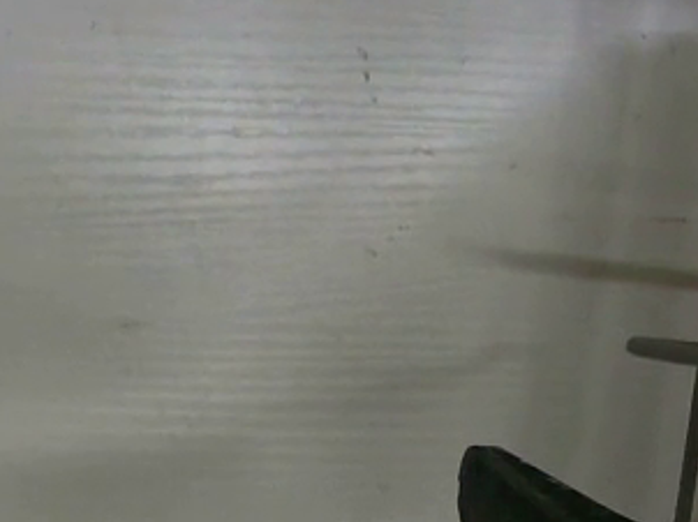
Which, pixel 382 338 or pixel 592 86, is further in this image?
pixel 592 86

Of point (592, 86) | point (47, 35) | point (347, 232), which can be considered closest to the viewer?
point (47, 35)

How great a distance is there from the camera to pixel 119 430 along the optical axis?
195 mm

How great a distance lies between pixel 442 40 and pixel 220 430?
107 millimetres

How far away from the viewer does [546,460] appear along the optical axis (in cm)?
24.2

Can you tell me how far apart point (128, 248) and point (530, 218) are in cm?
10.3

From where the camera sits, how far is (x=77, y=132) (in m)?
0.191

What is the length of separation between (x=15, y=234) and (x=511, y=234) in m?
0.121

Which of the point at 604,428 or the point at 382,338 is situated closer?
the point at 382,338

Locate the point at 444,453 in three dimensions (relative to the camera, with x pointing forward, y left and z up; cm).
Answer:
(22.9, -2.4, -4.9)

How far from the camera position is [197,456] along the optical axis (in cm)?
20.3

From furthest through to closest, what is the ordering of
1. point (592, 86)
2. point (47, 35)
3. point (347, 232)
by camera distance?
point (592, 86) → point (347, 232) → point (47, 35)

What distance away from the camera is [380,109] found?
8.67 inches

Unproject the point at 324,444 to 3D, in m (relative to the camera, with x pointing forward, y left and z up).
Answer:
(0.216, 0.006, -0.044)

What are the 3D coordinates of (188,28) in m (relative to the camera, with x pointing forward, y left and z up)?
(0.201, 0.035, 0.050)

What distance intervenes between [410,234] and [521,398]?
0.175ft

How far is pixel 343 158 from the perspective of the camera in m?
0.216

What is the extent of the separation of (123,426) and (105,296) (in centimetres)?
2.9

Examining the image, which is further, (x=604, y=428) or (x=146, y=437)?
(x=604, y=428)

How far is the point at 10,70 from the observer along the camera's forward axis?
186mm

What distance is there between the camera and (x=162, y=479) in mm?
199

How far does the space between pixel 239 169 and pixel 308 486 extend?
0.076m

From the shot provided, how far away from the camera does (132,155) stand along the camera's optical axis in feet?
0.644
